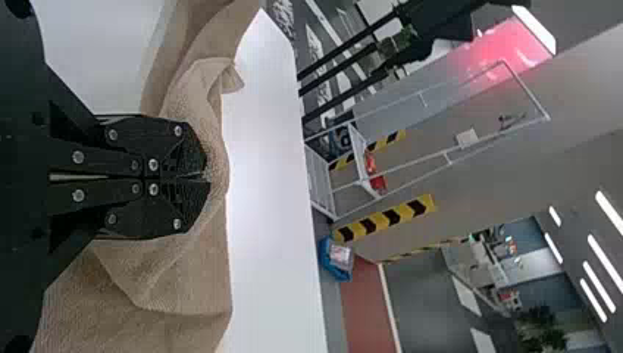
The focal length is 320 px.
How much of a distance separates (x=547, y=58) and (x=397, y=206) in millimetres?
1465

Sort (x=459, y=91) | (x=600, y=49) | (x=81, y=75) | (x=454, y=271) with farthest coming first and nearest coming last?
(x=454, y=271)
(x=459, y=91)
(x=600, y=49)
(x=81, y=75)

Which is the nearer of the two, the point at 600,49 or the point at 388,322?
the point at 600,49

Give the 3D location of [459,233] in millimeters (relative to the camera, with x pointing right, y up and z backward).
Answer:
(1162, -472, -2586)

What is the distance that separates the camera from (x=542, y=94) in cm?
200.3

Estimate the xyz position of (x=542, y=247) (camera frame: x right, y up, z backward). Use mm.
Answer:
(9039, -2900, -12609)

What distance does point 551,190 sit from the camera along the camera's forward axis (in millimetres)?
2166

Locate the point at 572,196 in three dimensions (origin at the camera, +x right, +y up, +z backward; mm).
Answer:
(1839, -152, -2270)

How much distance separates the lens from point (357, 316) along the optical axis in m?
2.348

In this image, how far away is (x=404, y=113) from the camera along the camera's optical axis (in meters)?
2.543

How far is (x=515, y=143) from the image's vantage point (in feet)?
6.450

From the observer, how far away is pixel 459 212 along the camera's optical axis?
2.293 metres

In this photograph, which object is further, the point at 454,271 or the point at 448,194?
the point at 454,271

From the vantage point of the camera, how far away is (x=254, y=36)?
78.1 cm

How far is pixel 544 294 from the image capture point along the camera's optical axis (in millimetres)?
12228

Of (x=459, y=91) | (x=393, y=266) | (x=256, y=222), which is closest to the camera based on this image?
(x=256, y=222)

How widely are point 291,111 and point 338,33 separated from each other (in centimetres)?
582.8

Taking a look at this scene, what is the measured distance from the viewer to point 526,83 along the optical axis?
209.8 centimetres

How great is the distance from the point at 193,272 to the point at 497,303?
516.11 inches

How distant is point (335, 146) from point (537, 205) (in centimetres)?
161.3

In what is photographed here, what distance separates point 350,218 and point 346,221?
42 millimetres

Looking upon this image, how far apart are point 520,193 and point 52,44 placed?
97.81 inches

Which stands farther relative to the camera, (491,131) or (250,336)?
(491,131)
